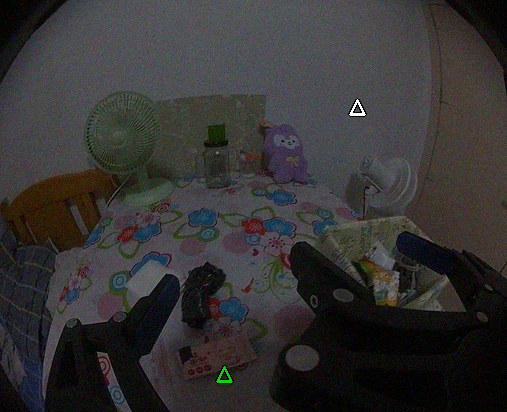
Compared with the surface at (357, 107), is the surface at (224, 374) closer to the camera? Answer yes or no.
Yes

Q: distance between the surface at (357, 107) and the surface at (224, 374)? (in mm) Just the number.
972

